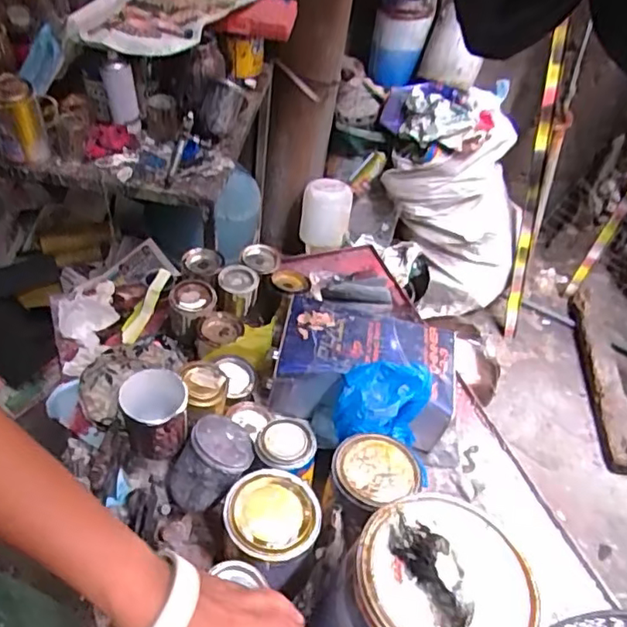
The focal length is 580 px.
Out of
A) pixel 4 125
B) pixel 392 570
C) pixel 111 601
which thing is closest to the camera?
pixel 111 601

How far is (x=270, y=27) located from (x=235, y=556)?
3.940ft

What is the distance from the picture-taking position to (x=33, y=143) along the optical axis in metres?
1.140

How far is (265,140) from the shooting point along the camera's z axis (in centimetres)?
170.7

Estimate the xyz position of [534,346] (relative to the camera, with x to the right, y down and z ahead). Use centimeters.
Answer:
(74.5, 12.0, 209.8)

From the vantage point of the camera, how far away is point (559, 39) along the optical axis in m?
1.770

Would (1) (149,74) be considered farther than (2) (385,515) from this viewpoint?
Yes

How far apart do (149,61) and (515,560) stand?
1.146 meters

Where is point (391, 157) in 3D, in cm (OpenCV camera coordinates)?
(22.5, -46.9, 184.1)

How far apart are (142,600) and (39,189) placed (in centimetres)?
166.2

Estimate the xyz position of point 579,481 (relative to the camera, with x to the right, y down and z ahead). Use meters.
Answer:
(0.714, 0.462, 1.654)

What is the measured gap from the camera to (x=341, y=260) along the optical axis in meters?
1.137

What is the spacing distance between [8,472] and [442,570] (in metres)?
0.383

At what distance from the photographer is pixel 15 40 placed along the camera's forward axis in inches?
51.85

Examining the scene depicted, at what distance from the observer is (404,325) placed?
0.883m

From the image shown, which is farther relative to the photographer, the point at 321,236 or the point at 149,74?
the point at 321,236

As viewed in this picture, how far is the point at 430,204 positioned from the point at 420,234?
10.3 cm

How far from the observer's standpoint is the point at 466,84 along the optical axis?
1.843 meters

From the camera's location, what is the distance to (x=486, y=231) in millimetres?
1999

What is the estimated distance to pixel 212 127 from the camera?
1271 mm

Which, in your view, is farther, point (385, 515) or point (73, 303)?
point (73, 303)

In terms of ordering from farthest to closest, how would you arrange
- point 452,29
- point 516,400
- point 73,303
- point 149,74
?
point 516,400
point 452,29
point 149,74
point 73,303

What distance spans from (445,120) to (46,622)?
158.9 centimetres
